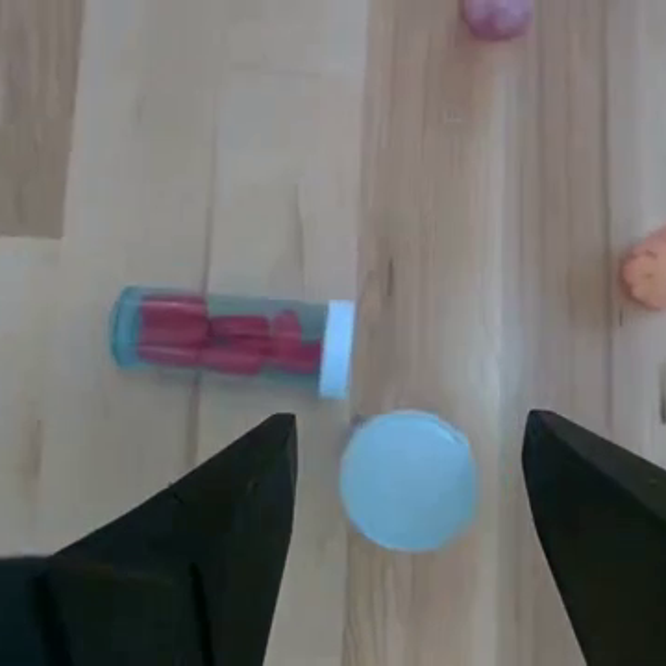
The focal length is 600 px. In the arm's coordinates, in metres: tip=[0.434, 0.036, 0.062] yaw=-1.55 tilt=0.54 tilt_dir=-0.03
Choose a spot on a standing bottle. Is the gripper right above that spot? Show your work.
Standing bottle: pixel (406, 480)
Spot straight below the gripper: (411, 438)
Offset right in the picture ≈ -0.001 m
Offset up in the picture ≈ -0.008 m
Picture right, in the arm's axes = (cos(yaw), sin(yaw)) = (cos(-1.55), sin(-1.55)) = (0.021, -1.000)
Picture up, in the arm's axes = (-sin(yaw), cos(yaw)) = (1.000, 0.021)
Move = offset right · picture right + offset up · picture up = -0.001 · (0.021, -1.000) + (-0.008) · (1.000, 0.021) = (-0.008, 0.001) m
Goal = tip + move = (0.434, 0.036) + (-0.008, 0.001) = (0.426, 0.037) m
Length of the move = √((-0.008)² + 0.001²) = 0.008 m
Lined up (within 0.02 m)? 0.008 < 0.02, so yes
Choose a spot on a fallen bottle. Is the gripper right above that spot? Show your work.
Fallen bottle: pixel (234, 337)
Spot straight below the gripper: (411, 438)
Offset right in the picture ≈ -0.042 m
Offset up in the picture ≈ 0.027 m
Picture right, in the arm's axes = (cos(yaw), sin(yaw)) = (cos(-1.55), sin(-1.55)) = (0.021, -1.000)
Picture up, in the arm's axes = (-sin(yaw), cos(yaw)) = (1.000, 0.021)
Move = offset right · picture right + offset up · picture up = -0.042 · (0.021, -1.000) + 0.027 · (1.000, 0.021) = (0.026, 0.043) m
Goal = tip + move = (0.434, 0.036) + (0.026, 0.043) = (0.460, 0.079) m
Length of the move = √(0.026² + 0.043²) = 0.050 m
Lined up (within 0.02 m)? 0.050 ≥ 0.02, so no
